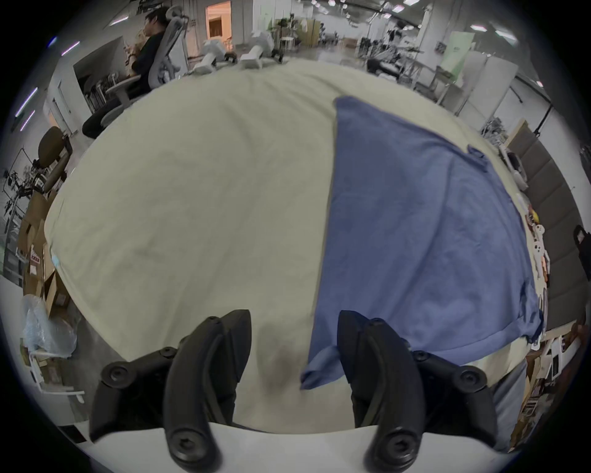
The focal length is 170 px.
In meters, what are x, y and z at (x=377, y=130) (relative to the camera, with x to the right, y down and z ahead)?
(0.147, -0.191, 0.252)

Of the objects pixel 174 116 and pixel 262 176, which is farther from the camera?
pixel 174 116

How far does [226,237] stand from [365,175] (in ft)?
0.562

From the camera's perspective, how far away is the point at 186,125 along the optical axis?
0.235 meters

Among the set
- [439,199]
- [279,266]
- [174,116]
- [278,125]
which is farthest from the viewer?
[174,116]

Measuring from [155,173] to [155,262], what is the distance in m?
0.137

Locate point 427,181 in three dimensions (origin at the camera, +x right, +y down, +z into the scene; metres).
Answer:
(0.200, -0.084, 0.206)

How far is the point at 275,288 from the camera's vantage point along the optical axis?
0.135m

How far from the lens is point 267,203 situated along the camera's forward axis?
168 mm

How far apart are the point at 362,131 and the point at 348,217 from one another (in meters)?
0.180

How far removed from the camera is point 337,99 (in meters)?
0.302

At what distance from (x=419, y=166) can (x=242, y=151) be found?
0.269 m

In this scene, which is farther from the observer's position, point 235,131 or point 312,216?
point 235,131

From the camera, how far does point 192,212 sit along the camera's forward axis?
15.8cm

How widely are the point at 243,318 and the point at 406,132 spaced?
0.413 meters

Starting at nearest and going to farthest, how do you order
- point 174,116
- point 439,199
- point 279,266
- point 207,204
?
point 279,266
point 207,204
point 439,199
point 174,116

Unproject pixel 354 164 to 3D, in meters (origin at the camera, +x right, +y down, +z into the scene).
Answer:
(0.075, -0.092, 0.201)

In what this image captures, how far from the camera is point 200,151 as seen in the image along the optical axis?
200 millimetres

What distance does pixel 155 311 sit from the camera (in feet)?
0.376

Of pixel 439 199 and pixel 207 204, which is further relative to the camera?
pixel 439 199

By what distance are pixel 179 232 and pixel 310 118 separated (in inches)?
10.25

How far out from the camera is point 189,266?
13.5cm

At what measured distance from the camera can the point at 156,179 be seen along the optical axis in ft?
0.579
